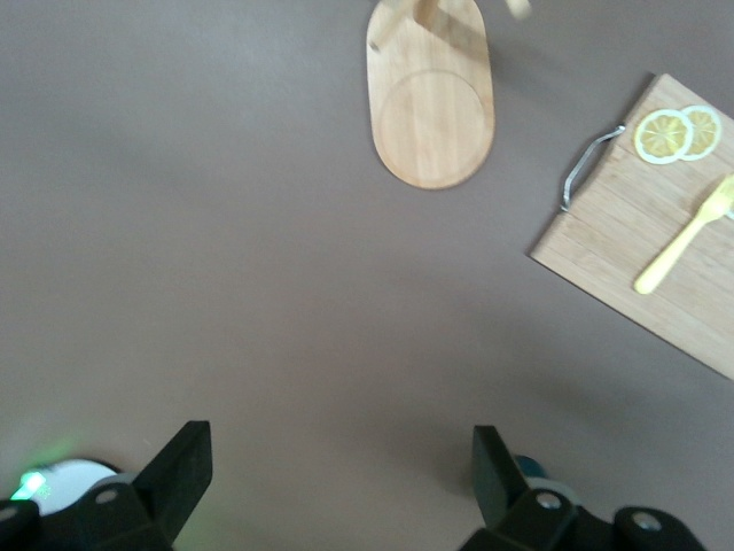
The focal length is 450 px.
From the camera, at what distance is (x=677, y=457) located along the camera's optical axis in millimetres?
609

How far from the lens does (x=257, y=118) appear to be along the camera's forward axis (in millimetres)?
513

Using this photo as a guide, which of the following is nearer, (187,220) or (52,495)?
(187,220)

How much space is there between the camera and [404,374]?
0.588 m

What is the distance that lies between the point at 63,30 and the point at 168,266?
285mm

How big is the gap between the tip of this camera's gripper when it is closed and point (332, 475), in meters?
0.515

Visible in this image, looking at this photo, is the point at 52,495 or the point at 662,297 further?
the point at 52,495

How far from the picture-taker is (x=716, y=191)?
19.56 inches

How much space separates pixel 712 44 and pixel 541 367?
412 mm

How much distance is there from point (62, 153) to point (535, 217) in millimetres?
572

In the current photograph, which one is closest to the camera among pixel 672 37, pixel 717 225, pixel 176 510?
pixel 176 510

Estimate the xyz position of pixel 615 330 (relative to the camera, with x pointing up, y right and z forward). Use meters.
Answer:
(-0.063, 0.313, 0.565)

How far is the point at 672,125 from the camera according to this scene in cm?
48.3

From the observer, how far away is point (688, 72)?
489mm

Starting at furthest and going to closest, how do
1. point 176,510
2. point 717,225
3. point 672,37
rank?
point 717,225 → point 672,37 → point 176,510

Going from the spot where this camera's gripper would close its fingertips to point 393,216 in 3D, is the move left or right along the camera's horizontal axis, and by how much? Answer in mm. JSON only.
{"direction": "right", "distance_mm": 38}

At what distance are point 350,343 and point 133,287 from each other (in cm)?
28.8

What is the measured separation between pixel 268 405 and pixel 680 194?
0.571m

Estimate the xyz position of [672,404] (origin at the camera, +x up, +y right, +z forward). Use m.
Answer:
(-0.166, 0.404, 0.589)

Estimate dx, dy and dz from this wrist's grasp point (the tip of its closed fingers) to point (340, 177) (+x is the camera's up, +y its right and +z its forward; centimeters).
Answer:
(18.4, -2.6, 36.3)

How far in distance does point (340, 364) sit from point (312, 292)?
0.104 metres

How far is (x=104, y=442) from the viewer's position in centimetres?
62.7

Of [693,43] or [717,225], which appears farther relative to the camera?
[717,225]

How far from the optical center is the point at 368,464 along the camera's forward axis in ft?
2.047

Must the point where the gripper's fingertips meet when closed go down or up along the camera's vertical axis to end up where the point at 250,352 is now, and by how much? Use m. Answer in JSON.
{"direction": "down", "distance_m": 0.033}

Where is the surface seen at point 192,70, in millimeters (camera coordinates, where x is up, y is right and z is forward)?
(238, -203, 502)

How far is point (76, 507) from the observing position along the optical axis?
10.3 cm
